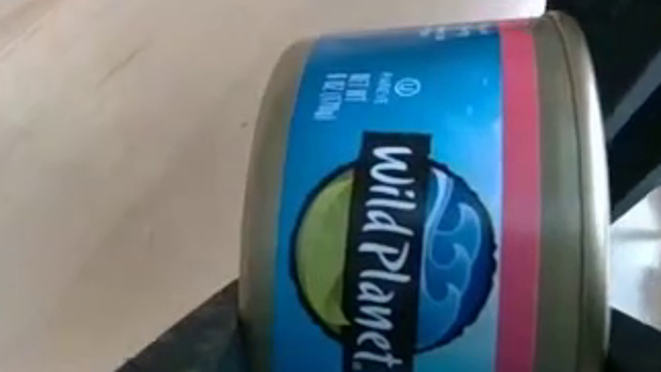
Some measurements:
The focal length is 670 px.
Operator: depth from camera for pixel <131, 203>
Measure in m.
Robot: 0.165
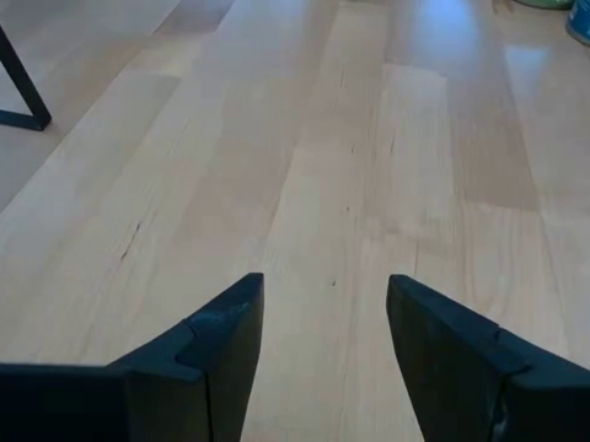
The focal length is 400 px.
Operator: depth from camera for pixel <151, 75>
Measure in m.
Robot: 0.280
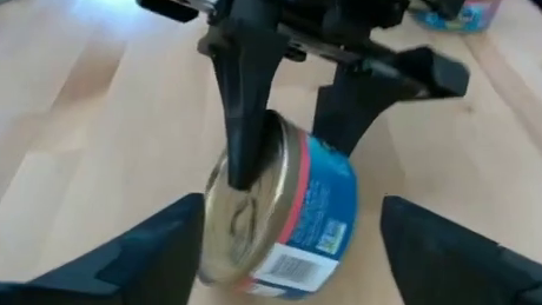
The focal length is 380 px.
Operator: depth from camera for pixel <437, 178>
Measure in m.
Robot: 0.252
